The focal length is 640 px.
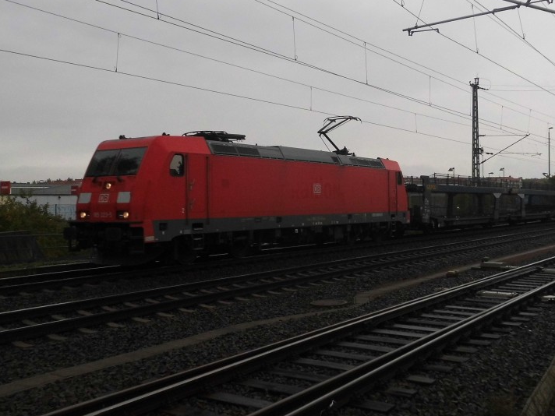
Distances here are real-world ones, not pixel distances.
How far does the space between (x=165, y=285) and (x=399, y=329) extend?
18.7 feet

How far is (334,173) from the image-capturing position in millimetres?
21740

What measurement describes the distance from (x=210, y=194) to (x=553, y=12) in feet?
28.5

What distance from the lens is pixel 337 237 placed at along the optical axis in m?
22.9

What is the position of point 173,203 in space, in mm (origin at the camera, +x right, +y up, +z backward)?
(-2429, 104, -14994)

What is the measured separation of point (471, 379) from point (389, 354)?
0.89 m

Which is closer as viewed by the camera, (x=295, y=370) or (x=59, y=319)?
(x=295, y=370)

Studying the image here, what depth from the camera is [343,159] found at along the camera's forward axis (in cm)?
2258

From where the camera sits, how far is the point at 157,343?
8710 mm

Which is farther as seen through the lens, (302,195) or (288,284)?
(302,195)

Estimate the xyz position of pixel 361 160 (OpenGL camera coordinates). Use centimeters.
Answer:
(309, 175, -2377)

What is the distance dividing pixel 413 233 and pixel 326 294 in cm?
2119

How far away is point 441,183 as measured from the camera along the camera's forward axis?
32.8 meters

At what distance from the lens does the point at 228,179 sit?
16.8 metres

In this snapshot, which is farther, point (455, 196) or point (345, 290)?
point (455, 196)

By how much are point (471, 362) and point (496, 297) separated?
16.5 ft

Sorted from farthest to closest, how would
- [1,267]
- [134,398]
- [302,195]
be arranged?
[302,195]
[1,267]
[134,398]

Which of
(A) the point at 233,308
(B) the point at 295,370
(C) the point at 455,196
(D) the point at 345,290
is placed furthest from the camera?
(C) the point at 455,196

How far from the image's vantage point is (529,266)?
1622cm

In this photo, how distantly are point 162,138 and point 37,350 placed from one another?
25.1 ft

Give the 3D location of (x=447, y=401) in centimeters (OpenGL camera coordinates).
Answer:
(160, -182, -619)

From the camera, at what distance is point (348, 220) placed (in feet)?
74.6

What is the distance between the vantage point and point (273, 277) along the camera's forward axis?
14544 millimetres
